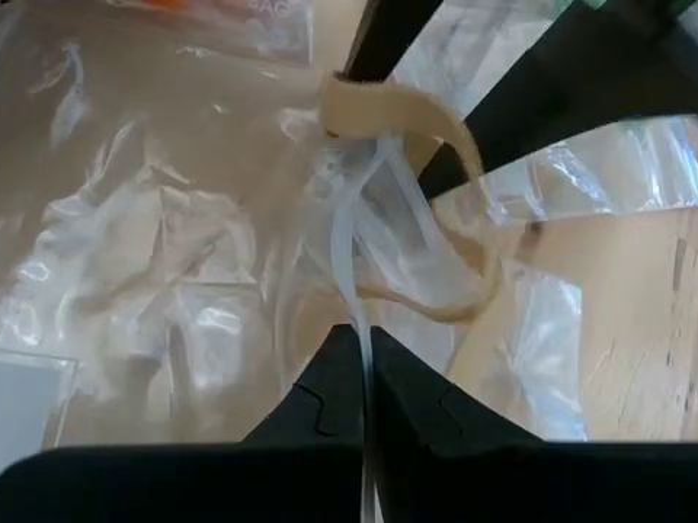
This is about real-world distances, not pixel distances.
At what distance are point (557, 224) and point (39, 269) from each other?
183mm

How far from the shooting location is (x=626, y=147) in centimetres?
22.9

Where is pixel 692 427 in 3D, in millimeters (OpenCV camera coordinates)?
(133, 65, 189)

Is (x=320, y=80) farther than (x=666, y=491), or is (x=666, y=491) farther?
(x=320, y=80)

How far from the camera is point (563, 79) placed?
130 mm

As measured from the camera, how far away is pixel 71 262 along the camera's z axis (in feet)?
0.40

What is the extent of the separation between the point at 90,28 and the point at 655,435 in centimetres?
24.3

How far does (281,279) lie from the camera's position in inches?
5.67

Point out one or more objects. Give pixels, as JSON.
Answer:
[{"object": "tan band", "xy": [410, 124]}, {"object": "clear bag", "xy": [141, 262]}]

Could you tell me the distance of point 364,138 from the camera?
167 mm

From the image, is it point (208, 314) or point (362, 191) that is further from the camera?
point (362, 191)

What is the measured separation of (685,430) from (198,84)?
22.0cm

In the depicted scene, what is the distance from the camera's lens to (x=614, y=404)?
17.8cm

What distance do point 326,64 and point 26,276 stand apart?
0.406 feet

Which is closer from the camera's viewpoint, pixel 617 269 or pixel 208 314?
pixel 208 314

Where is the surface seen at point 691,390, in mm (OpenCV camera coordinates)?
(136, 52, 195)

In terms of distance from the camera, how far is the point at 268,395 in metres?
0.13

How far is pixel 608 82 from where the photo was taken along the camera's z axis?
0.404 ft
